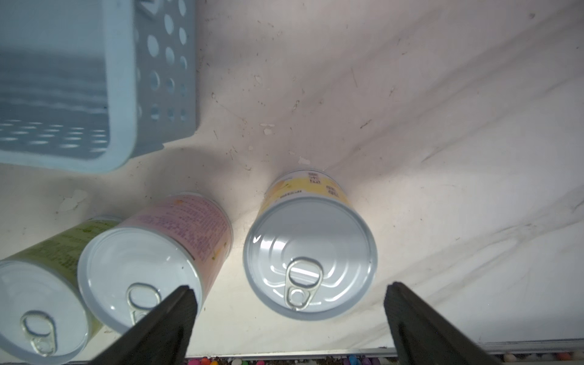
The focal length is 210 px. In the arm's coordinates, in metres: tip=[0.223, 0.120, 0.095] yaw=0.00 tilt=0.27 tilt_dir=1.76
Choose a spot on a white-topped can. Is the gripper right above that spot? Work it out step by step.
White-topped can: at (309, 248)
Spot straight below the gripper: (291, 263)
Error right in the picture ≈ 0.010 m
Error up in the picture ≈ 0.009 m
Picture right, in the arm's axes = (cos(yaw), sin(yaw)) = (cos(0.00), sin(0.00)) = (1.000, 0.000)
Picture up, in the arm's axes = (-sin(yaw), cos(yaw)) = (0.000, 1.000)
Move = error right * picture right + error up * picture up = 0.010 * (1.000, 0.000) + 0.009 * (0.000, 1.000) = (0.010, 0.009) m
Goal = tip + move = (0.223, 0.120) + (0.010, 0.009) = (0.233, 0.129) m
Distance to move = sqrt(0.010^2 + 0.009^2) = 0.013 m
Lined up (within 0.02 m)? 0.013 < 0.02, so yes
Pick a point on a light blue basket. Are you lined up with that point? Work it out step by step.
Light blue basket: at (98, 62)
Spot straight below the gripper: (291, 263)
Error right in the picture ≈ -0.147 m
Error up in the picture ≈ 0.115 m
Picture right, in the arm's axes = (cos(yaw), sin(yaw)) = (cos(0.00), sin(0.00)) = (1.000, 0.000)
Picture up, in the arm's axes = (-sin(yaw), cos(yaw)) = (0.000, 1.000)
Move = error right * picture right + error up * picture up = -0.147 * (1.000, 0.000) + 0.115 * (0.000, 1.000) = (-0.147, 0.115) m
Goal = tip + move = (0.223, 0.120) + (-0.147, 0.115) = (0.076, 0.235) m
Distance to move = sqrt((-0.147)^2 + 0.115^2) = 0.187 m
Lined up (within 0.02 m)? 0.187 >= 0.02, so no
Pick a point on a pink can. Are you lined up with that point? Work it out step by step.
Pink can: at (167, 248)
Spot straight below the gripper: (291, 263)
Error right in the picture ≈ -0.071 m
Error up in the picture ≈ 0.008 m
Picture right, in the arm's axes = (cos(yaw), sin(yaw)) = (cos(0.00), sin(0.00)) = (1.000, 0.000)
Picture up, in the arm's axes = (-sin(yaw), cos(yaw)) = (0.000, 1.000)
Move = error right * picture right + error up * picture up = -0.071 * (1.000, 0.000) + 0.008 * (0.000, 1.000) = (-0.071, 0.008) m
Goal = tip + move = (0.223, 0.120) + (-0.071, 0.008) = (0.152, 0.128) m
Distance to move = sqrt((-0.071)^2 + 0.008^2) = 0.071 m
Lined up (within 0.02 m)? 0.071 >= 0.02, so no
